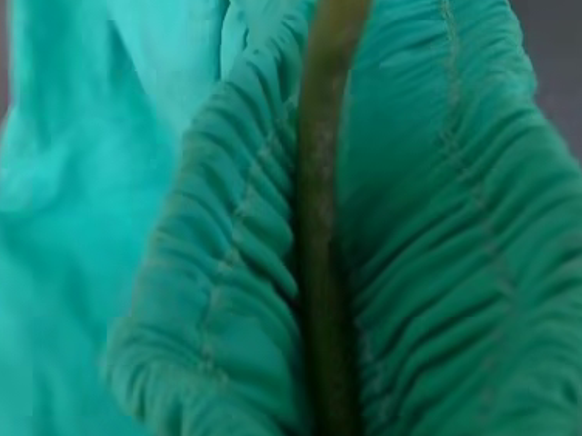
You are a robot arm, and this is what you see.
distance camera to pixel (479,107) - 3.1 inches
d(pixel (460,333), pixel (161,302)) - 1.3 inches
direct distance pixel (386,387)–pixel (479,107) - 1.4 inches
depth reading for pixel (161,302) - 2.4 inches
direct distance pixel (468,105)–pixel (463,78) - 0.2 inches
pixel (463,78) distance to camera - 3.3 inches
